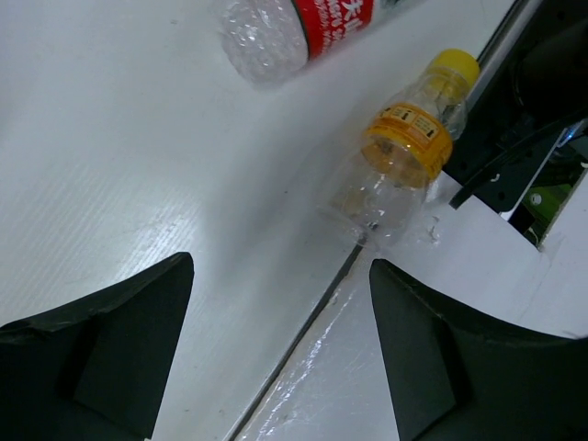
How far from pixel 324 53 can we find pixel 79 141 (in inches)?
7.11

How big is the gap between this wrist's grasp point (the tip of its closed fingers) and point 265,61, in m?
0.122

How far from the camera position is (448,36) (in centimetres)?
27.2

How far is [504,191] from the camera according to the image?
278 mm

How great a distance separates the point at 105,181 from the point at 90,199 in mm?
16

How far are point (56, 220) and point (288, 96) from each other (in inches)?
7.09

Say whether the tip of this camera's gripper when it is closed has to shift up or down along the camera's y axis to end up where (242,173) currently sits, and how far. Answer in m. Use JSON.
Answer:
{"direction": "up", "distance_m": 0.053}

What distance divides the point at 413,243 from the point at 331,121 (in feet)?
0.362

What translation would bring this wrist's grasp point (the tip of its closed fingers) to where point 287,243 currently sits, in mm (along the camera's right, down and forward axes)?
(1, -2, 115)

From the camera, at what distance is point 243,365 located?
26.6cm

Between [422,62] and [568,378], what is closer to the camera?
[568,378]

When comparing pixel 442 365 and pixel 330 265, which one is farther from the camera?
pixel 330 265

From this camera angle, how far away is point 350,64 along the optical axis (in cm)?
26.3

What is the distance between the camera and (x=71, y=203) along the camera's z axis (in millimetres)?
242

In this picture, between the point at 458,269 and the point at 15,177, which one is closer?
the point at 15,177

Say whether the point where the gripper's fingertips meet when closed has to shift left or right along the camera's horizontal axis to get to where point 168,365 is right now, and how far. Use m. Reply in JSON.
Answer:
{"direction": "left", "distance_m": 0.037}

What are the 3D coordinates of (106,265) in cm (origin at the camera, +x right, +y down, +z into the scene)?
(-13.0, 2.9, 24.8)

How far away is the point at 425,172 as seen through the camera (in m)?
0.224

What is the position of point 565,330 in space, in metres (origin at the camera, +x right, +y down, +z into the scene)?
(0.230, 0.090, 0.302)

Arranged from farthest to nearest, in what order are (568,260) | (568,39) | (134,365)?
(568,260)
(568,39)
(134,365)

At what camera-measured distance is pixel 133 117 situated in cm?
24.4

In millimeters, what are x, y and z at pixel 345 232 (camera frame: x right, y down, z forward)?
(39, 7, 271)

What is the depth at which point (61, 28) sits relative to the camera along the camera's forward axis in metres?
0.234

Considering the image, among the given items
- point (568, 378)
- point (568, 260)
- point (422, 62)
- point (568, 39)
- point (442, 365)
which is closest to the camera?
point (568, 378)

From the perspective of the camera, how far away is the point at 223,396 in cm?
26.5

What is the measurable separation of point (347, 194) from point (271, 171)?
0.059m

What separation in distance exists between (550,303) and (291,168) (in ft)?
0.800
